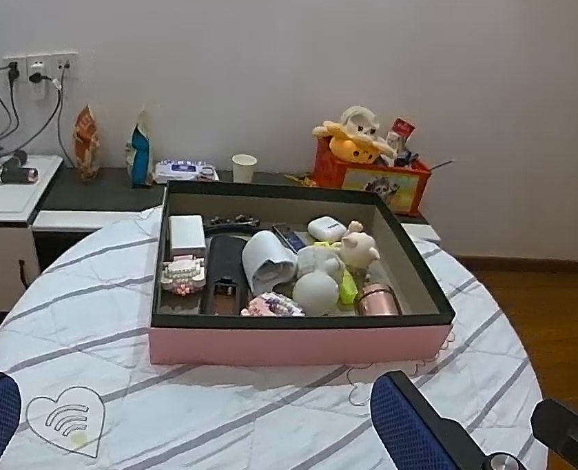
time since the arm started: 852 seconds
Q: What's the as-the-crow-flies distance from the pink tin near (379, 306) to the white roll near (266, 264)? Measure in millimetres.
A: 122 mm.
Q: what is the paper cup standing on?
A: the dark shelf by the wall
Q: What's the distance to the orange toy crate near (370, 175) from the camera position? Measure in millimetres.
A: 1243 mm.
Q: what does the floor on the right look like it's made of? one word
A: wood
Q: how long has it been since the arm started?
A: 852 seconds
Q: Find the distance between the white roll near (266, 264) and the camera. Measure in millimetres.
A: 436 mm.
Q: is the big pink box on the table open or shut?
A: the pink box is open.
